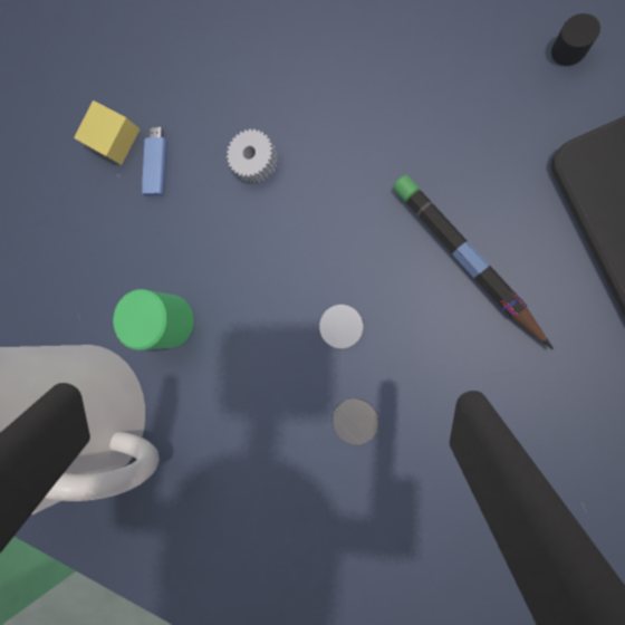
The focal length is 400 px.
(1) What's the camera depth reading for the pencil near (468, 257) in cm? A rough figure will do. Answer in a sentence.
Solution: The pencil near (468, 257) has a depth from the camera of 20cm.
(2) depth of the mug near (104, 410)
In cm, please. A rough figure will do. Answer in a sentence.
Solution: From where the picture was taken, the mug near (104, 410) is about 21cm away.
(3) Which has the larger depth value, the plug near (154, 163) or the cylinder near (152, 320)? Answer in a sentence.
Solution: As for the plug near (154, 163) and the cylinder near (152, 320), the farther away is the plug.
(4) camera to the coin near (340, 326) longer than camera to the spot at pixel (31, 619)? Return a boolean.
Solution: False
(5) Tell me the distance between the pencil near (468, 257) and the plug near (154, 163). In cm, please. A rough figure will do. Answer in a sentence.
Solution: In the real scene, the pencil near (468, 257) and the plug near (154, 163) are separated by 19cm, point to point.
(6) how far away is the gear near (247, 151) from the camera in this shot
In cm, please. A rough figure will do. Answer in a sentence.
Solution: Judging by eye, the gear near (247, 151) is 23cm from the camera.
(7) Please tell me whether the cap near (575, 39) or the spot at pixel (85, 135) is farther from the camera. Answer in a sentence.
Solution: Comparing how far the cap near (575, 39) and the spot at pixel (85, 135) are from the camera, the farther is the spot at pixel (85, 135).
(8) Which has the lower depth value, the spot at pixel (61, 340) or the spot at pixel (421, 621)? Answer in a sentence.
Solution: Depth-wise, of the spot at pixel (61, 340) and the spot at pixel (421, 621), the nearer is the spot at pixel (421, 621).
